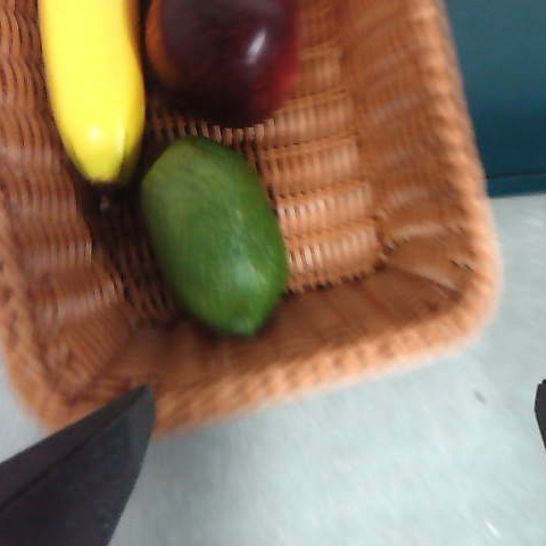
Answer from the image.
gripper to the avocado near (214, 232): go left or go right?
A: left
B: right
A
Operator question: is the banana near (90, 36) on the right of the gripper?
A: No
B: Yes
A
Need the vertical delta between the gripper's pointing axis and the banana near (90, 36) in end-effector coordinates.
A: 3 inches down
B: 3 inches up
B
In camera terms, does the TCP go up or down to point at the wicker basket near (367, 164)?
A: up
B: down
A
